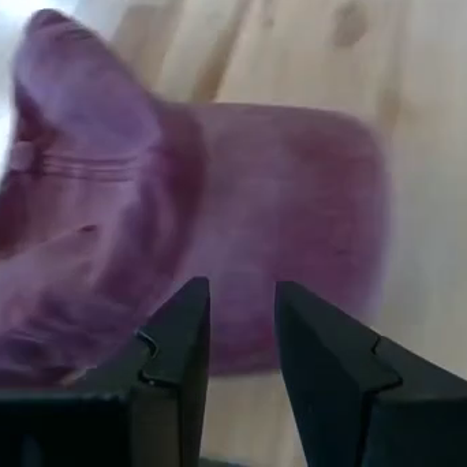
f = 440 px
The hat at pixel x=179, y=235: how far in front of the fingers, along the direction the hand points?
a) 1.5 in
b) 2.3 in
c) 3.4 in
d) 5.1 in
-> c)
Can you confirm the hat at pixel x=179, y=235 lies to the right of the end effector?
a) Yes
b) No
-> b)
